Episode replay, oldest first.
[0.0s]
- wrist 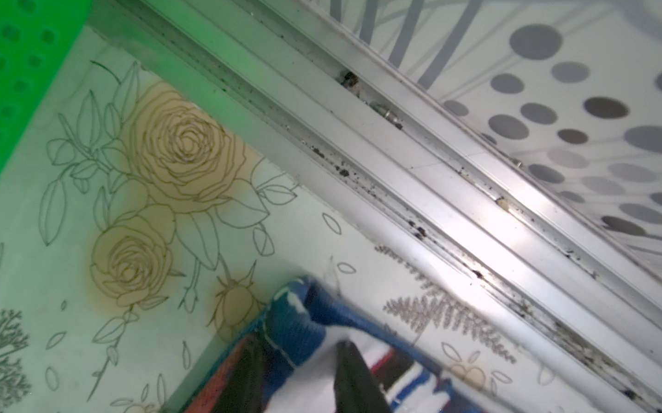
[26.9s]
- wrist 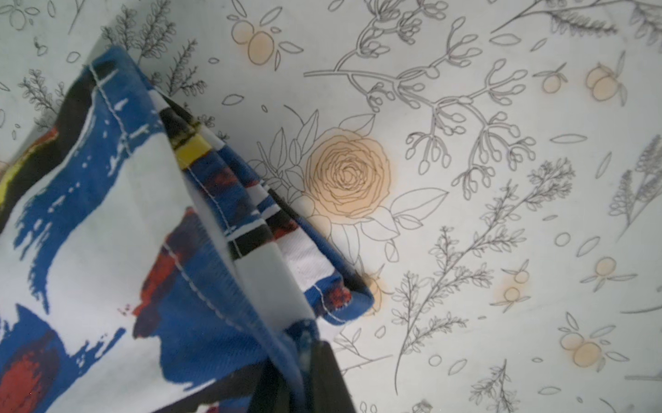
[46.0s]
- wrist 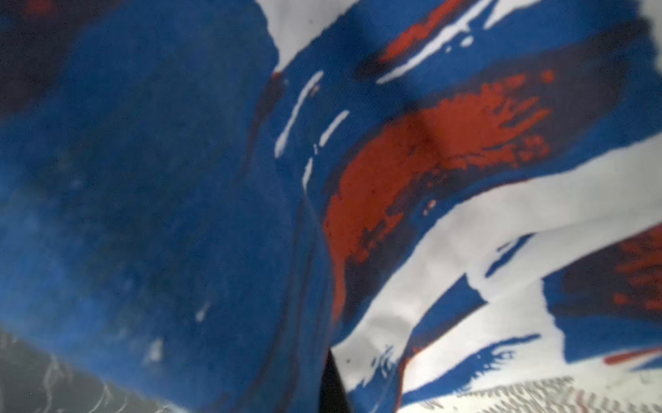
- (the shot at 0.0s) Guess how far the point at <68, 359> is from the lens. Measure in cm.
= 10.0
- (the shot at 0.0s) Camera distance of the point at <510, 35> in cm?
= 10.3
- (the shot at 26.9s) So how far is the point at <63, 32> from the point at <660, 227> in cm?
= 27.7
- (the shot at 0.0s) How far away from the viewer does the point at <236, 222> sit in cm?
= 10.5
